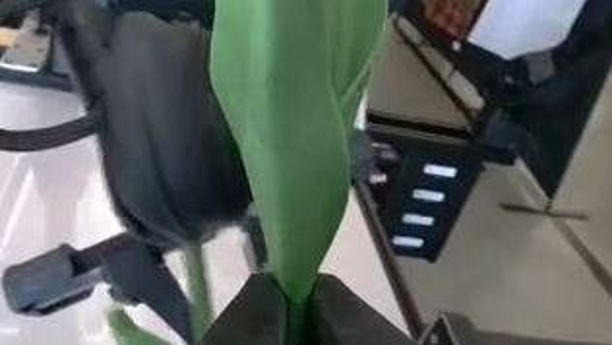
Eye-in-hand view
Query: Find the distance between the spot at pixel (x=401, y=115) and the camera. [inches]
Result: 37.8 in
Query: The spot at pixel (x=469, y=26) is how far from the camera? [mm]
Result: 3489 mm
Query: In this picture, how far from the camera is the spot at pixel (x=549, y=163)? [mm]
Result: 2752 mm
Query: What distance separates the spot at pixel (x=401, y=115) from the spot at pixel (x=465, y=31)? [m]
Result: 2.698 m
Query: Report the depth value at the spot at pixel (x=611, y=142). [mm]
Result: 3710 mm
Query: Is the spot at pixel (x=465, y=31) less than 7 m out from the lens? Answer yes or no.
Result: yes
